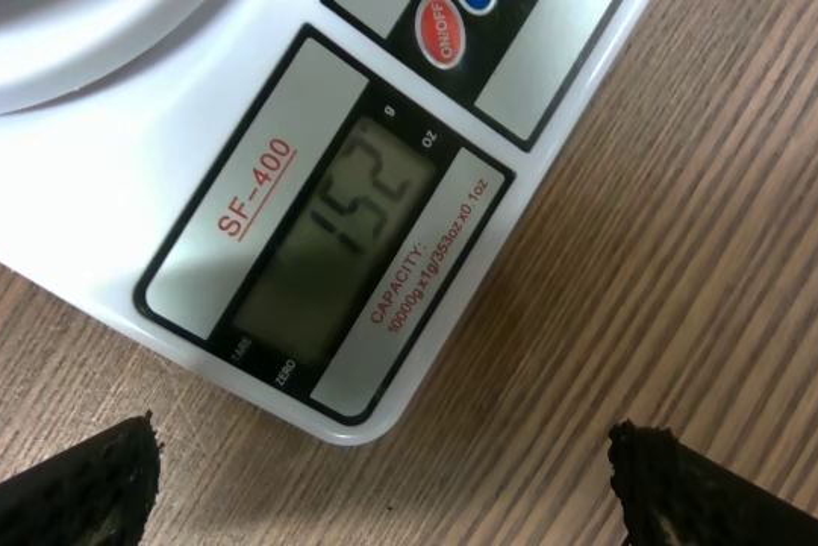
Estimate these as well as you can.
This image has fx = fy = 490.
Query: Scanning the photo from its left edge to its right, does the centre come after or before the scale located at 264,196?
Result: After.
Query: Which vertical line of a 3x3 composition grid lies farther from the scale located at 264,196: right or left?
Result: Right.
